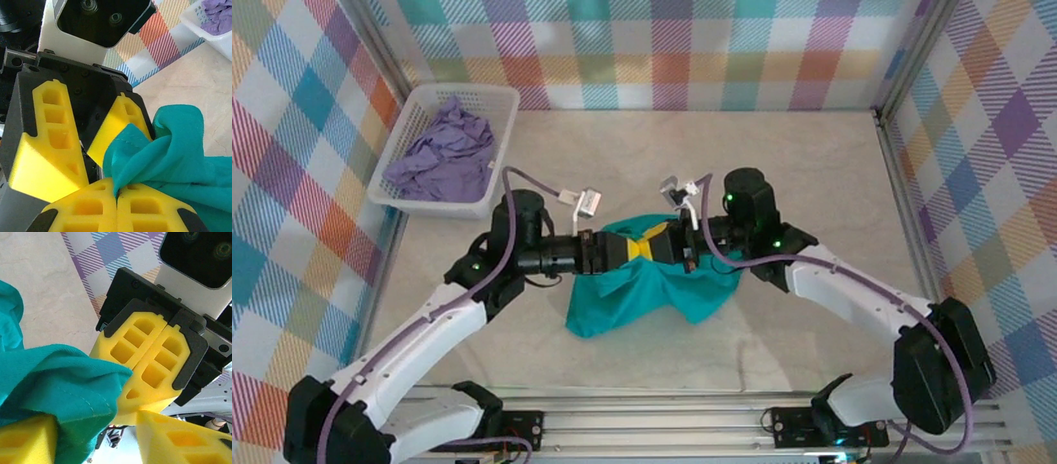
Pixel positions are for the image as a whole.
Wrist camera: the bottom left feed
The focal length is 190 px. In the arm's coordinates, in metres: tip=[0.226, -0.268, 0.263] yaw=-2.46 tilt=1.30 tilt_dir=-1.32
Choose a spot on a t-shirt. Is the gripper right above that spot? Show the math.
T-shirt: at (2, 377)
Spot straight below the gripper: (97, 420)
Error right in the picture ≈ -0.052 m
Error up in the picture ≈ 0.003 m
Picture right, in the arm's axes = (cos(yaw), sin(yaw)) = (cos(-2.46), sin(-2.46)) = (-0.777, -0.630)
Picture up, in the arm's axes = (-sin(yaw), cos(yaw)) = (0.630, -0.777)
Move = error right × picture right + error up × picture up = -0.052 × (-0.777, -0.630) + 0.003 × (0.630, -0.777) = (0.042, 0.030) m
Goal = tip + move = (0.226, -0.268) + (0.042, 0.030) = (0.268, -0.238) m
Length of the move = √(0.042² + 0.030²) = 0.052 m
Lined up (within 0.02 m)? 0.052 ≥ 0.02, so no
